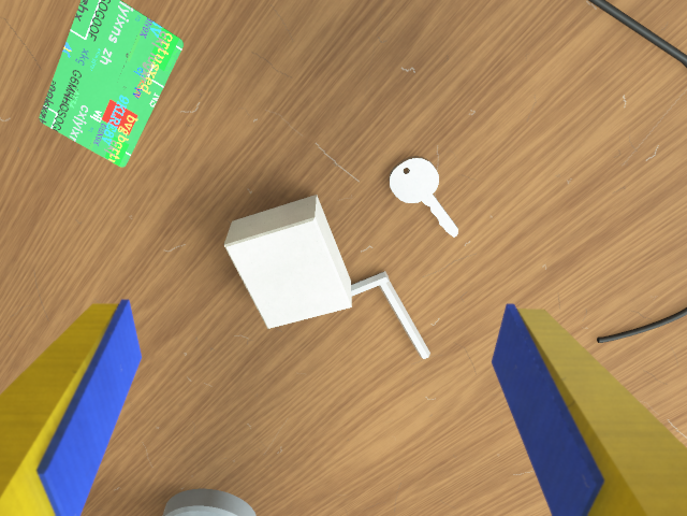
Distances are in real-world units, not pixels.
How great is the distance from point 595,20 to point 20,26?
29.4 cm

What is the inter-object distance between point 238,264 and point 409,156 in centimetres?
11.8

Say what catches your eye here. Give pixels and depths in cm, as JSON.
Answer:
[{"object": "card", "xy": [110, 77], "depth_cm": 28.4}, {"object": "block", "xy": [290, 262], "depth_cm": 31.4}, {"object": "hex key", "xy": [396, 306], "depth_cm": 36.3}]

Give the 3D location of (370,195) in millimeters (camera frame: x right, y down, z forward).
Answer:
(16, -38, 325)

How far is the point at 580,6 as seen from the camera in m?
0.272

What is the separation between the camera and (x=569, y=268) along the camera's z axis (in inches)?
13.99

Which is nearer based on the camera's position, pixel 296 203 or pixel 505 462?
pixel 296 203

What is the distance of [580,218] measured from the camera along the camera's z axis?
33.6 cm

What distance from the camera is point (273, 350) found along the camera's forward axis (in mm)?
393

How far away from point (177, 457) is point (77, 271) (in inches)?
7.92

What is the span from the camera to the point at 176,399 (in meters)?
0.421

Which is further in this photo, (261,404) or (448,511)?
(448,511)

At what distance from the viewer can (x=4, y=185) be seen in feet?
1.044

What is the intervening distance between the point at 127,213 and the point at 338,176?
13.6cm

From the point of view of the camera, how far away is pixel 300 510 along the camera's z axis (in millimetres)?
502

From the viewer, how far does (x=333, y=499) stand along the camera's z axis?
1.614ft

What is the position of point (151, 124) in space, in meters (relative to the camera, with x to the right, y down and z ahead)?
(-0.110, -0.077, 0.299)
